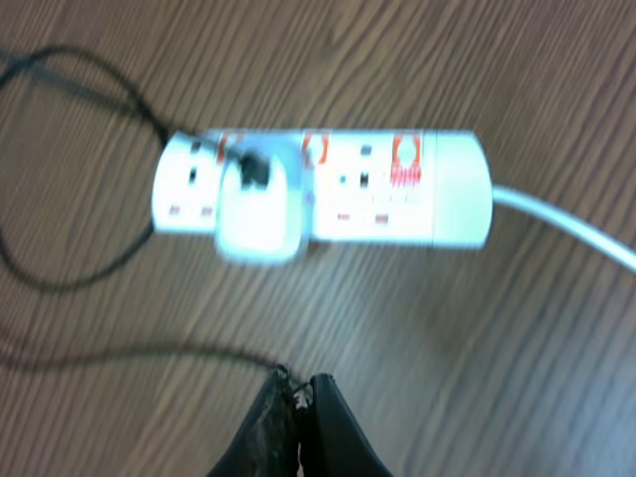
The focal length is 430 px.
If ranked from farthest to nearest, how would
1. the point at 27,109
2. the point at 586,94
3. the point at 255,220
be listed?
the point at 27,109 → the point at 586,94 → the point at 255,220

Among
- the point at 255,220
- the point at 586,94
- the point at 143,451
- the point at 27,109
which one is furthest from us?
the point at 27,109

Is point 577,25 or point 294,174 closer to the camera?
point 294,174

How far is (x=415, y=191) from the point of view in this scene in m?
0.245

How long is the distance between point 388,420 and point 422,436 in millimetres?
22

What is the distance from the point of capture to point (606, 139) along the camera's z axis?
0.827ft

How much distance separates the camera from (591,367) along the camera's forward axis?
24.9 centimetres

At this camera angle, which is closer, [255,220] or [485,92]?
[255,220]

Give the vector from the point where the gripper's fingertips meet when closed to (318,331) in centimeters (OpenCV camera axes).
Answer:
(0.2, 2.6, 18.5)

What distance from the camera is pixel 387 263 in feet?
0.894

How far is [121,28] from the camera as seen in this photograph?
1.036ft

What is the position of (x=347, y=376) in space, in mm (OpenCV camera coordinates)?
(19, 88, 275)

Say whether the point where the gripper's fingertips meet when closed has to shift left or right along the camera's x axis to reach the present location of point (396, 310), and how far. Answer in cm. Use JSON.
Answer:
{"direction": "right", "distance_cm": 5.1}

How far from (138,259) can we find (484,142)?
0.246 meters

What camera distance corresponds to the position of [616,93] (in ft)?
0.827

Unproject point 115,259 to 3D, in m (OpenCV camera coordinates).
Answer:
(-0.147, 0.015, 0.309)

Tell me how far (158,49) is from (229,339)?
21.5 cm

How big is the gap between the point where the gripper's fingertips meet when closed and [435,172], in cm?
17.8

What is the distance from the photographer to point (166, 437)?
0.974ft

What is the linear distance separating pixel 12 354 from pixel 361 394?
0.876 ft

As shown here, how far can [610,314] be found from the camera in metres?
0.248

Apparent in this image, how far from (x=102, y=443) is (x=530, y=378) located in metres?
0.293

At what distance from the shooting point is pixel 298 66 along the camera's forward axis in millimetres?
289

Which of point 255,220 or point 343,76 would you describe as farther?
point 343,76

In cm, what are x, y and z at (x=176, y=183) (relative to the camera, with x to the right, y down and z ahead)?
(-9.1, -3.5, 27.4)

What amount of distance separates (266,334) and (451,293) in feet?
0.398

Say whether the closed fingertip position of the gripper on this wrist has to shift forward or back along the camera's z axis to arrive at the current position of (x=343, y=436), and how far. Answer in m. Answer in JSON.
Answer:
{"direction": "back", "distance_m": 0.031}
